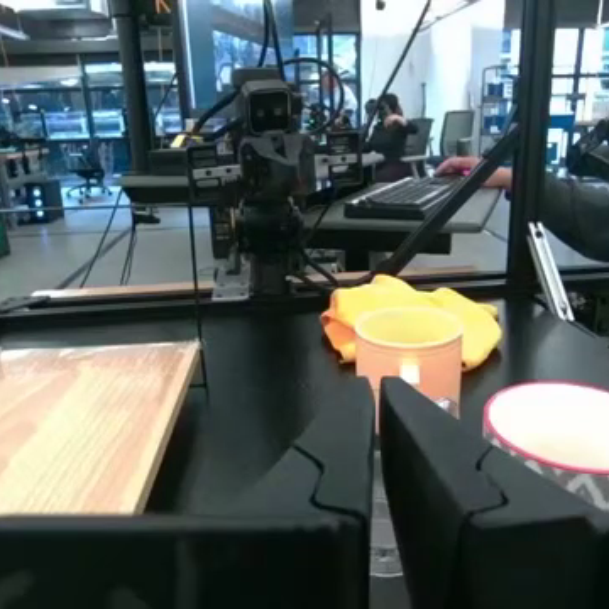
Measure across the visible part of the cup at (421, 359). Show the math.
Actual span ≈ 8.1 cm
Opposite edges: (356, 357), (461, 361)
Apparent span = √((461 - 356)² + (361 - 357)²) = 105 px
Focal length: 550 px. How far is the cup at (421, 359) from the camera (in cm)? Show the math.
Depth = focal length · actual span / apparent span = 550 · 8.1 / 105 = 42.4 cm
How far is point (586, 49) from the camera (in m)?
4.317
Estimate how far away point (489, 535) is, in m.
0.054
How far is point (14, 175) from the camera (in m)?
4.983
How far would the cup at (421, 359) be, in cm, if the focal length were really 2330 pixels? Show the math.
Depth = focal length · actual span / apparent span = 2330 · 8.1 / 105 = 179.7 cm
